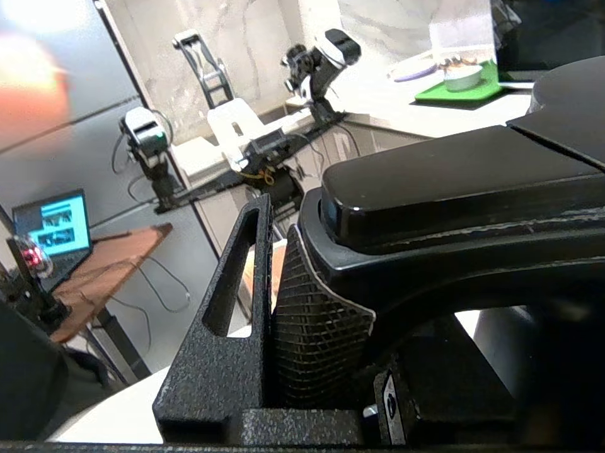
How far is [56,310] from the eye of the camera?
951 mm

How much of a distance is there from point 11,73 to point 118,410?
1.260 m

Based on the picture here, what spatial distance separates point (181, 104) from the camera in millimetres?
1992

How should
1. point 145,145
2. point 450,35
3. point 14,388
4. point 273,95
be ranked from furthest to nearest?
point 273,95 → point 450,35 → point 145,145 → point 14,388

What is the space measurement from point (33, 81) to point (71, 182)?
0.355m

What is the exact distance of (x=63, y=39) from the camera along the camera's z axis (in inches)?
51.69

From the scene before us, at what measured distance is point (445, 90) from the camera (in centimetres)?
131.4

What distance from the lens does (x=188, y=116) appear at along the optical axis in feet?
6.645

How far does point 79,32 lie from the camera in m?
1.327

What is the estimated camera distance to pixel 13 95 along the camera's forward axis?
4.262 ft

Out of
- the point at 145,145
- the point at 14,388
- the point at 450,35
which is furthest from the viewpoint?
the point at 450,35

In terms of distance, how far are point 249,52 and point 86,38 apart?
0.908 m

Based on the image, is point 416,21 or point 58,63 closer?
point 58,63

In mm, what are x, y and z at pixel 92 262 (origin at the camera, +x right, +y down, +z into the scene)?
(-642, 109, 1214)

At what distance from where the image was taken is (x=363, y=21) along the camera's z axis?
1.684 m

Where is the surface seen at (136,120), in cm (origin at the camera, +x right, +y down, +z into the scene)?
(-45.1, -28.8, 108.5)

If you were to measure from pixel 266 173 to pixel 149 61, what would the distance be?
36.78 inches

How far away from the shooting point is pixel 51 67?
4.335 feet

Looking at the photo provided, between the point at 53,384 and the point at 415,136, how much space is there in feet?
3.640

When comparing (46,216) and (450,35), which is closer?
(46,216)

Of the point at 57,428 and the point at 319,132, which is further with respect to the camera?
the point at 319,132

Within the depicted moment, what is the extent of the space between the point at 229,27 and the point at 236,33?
41mm

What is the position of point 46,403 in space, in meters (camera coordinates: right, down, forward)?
(-0.364, 0.253, 0.555)
